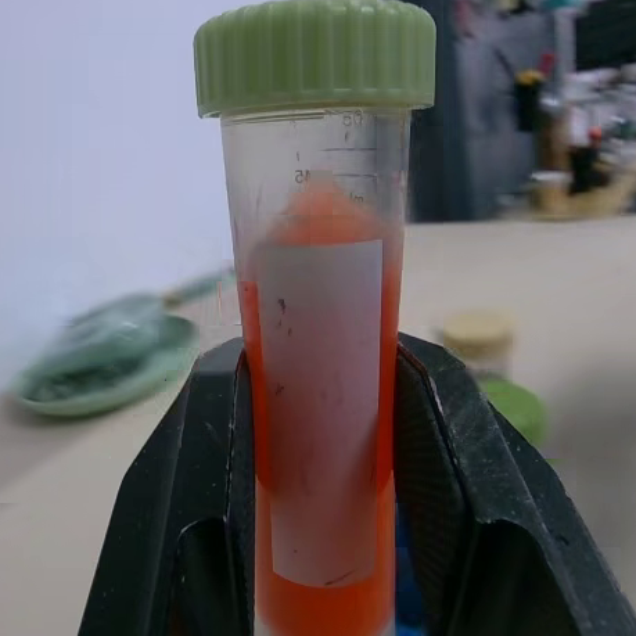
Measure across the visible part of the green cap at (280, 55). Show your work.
True size: about 3.3 cm
Edge pixels: (196, 59), (434, 49)
Size in the image = sqrt((434 - 196)^2 + (59 - 49)^2) = 238 px
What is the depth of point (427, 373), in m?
0.080
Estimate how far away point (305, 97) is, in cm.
6.9
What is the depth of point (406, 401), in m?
0.082
